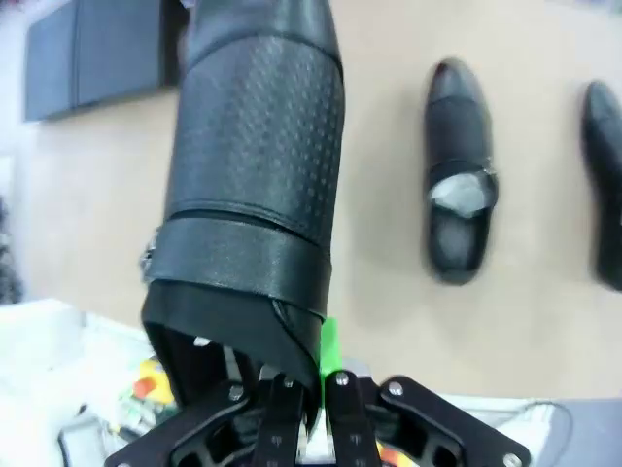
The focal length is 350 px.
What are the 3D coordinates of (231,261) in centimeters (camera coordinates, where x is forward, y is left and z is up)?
(9.7, 2.2, -0.5)

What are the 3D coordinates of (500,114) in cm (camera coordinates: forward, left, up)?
(37.9, -23.7, 16.0)

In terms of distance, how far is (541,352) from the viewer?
1.232ft

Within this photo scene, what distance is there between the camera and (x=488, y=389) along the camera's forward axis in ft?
1.303

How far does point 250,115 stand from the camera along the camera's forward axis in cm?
10.6

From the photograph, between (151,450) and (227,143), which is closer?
(151,450)

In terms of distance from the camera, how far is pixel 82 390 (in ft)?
1.848

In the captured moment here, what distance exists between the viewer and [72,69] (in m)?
0.469

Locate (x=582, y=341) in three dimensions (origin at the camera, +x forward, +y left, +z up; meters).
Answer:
(0.358, -0.363, -0.134)

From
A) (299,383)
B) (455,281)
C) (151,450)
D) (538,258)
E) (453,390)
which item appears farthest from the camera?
(453,390)

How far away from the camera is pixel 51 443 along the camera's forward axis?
1.468 feet

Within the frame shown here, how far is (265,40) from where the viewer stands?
0.110 meters

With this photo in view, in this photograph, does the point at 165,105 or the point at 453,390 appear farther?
the point at 165,105

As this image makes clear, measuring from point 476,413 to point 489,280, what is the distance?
0.288 meters

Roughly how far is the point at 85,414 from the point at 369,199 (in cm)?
69.9

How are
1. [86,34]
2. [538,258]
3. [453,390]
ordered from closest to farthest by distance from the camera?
1. [538,258]
2. [453,390]
3. [86,34]

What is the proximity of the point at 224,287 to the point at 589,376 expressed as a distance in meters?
0.515

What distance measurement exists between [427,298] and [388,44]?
1.093ft

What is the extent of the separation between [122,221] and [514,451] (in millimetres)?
599

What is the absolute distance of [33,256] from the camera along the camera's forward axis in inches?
24.38

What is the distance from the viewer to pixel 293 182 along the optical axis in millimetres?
108

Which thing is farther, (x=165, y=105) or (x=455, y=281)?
(x=165, y=105)

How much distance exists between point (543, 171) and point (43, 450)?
0.906 meters
